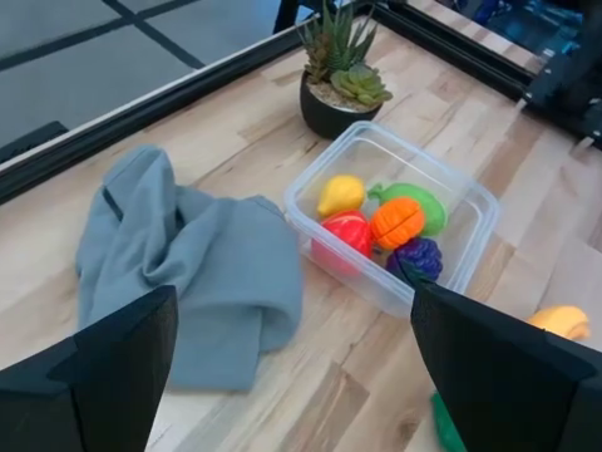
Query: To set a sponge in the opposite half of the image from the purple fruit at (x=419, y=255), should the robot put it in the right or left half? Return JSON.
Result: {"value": "left"}
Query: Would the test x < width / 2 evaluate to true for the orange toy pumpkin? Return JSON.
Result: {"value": "no"}
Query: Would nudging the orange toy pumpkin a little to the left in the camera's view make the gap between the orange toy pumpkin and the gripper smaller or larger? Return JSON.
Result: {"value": "smaller"}
